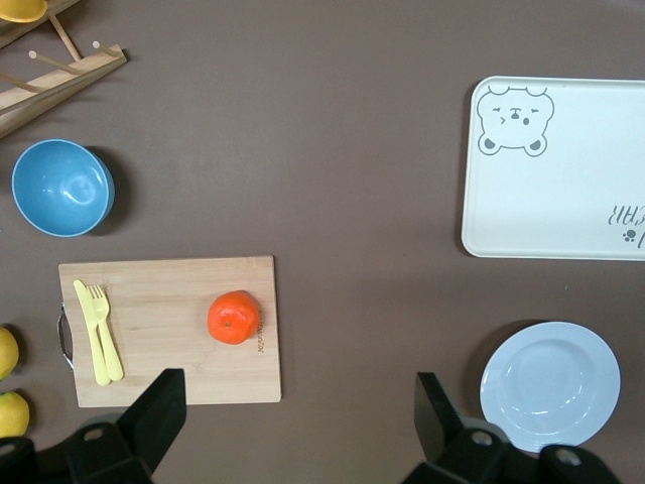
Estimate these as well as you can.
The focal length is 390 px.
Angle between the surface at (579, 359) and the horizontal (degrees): 21 deg
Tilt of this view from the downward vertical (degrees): 8 deg
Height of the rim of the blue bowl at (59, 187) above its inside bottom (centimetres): 3.9 cm
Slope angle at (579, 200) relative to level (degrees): 0 deg
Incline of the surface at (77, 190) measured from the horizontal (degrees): 2 deg
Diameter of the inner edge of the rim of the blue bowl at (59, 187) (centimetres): 12.3 cm
